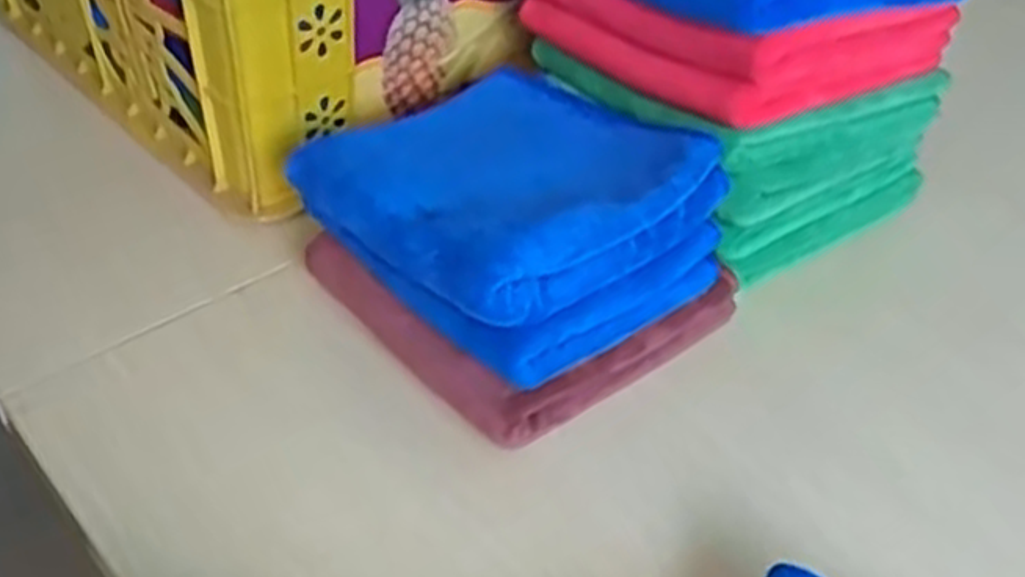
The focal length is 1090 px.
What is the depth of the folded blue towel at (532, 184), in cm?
55.5
